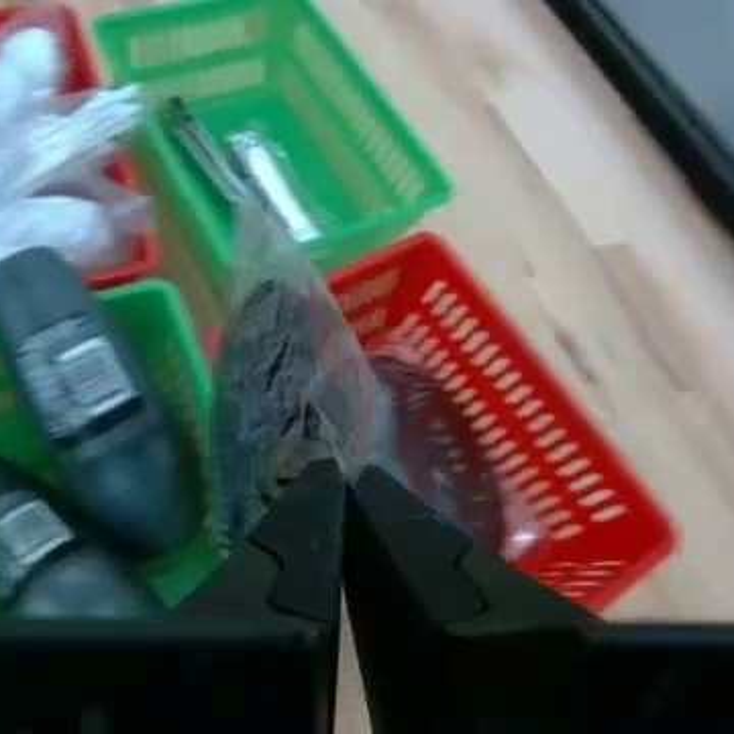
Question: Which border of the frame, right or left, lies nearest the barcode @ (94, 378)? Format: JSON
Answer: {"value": "left"}

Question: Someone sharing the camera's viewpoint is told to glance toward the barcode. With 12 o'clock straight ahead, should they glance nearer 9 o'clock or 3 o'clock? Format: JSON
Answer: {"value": "9 o'clock"}

